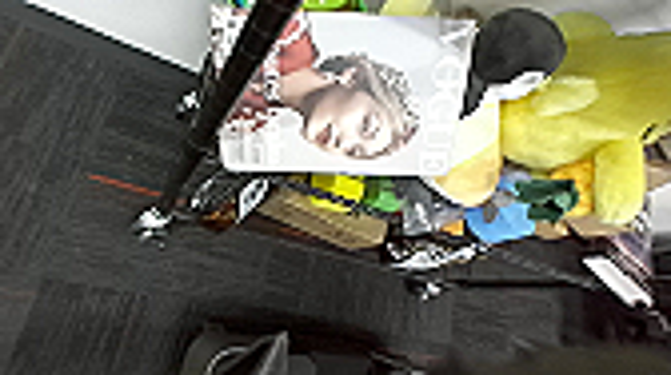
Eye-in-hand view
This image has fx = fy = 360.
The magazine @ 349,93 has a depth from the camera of 37 centimeters.
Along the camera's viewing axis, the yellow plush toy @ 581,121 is 42 centimeters out.
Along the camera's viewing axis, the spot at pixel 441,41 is 35 centimeters out.
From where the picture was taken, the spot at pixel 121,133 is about 86 centimeters away.
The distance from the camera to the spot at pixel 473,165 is 48 centimeters.
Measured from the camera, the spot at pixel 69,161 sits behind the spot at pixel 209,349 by 13 centimeters.
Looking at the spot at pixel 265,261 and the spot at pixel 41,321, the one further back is the spot at pixel 265,261.
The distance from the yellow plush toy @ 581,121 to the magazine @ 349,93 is 28 centimeters.
